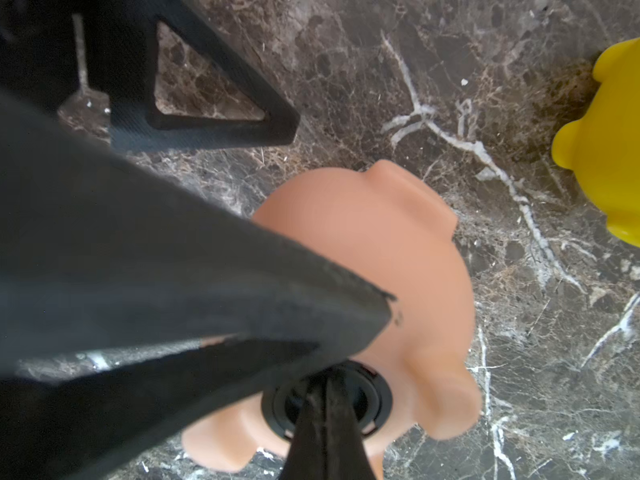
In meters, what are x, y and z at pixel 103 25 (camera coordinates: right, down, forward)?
(-0.071, -0.066, 0.090)

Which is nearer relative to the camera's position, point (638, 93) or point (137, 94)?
point (137, 94)

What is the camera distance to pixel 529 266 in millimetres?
193

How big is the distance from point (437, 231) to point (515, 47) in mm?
148

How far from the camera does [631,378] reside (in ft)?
0.75

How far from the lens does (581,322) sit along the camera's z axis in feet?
0.69

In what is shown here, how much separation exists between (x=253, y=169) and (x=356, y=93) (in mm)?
73

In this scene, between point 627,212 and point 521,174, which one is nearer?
point 627,212

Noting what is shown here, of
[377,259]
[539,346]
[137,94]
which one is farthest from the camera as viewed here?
[539,346]

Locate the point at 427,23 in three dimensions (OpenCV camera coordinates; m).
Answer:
(0.061, -0.115, 0.151)

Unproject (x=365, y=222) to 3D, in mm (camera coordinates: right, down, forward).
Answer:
(14, -5, 81)

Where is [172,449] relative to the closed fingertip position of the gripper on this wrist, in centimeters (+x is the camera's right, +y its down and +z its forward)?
(-11.1, 9.3, 10.5)

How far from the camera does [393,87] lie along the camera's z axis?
0.515ft

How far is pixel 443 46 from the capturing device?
0.507ft

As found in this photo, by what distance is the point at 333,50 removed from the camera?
0.15 m

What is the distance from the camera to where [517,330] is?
0.20 metres

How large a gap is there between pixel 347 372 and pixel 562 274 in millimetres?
209

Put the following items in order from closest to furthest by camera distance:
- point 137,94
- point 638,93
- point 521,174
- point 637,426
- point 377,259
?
point 377,259
point 137,94
point 638,93
point 521,174
point 637,426

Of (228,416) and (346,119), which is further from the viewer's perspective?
(346,119)

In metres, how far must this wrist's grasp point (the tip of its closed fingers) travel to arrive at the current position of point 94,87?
0.13

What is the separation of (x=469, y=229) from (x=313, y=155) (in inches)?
4.55

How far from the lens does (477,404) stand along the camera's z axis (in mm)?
79

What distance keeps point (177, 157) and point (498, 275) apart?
225mm

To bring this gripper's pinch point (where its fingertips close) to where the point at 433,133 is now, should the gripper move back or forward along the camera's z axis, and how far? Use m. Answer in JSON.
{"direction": "forward", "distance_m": 0.070}

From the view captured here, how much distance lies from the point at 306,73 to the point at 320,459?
162 millimetres

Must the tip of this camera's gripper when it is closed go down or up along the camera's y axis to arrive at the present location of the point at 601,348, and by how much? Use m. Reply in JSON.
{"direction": "down", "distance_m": 0.034}

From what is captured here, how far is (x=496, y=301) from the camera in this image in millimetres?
197
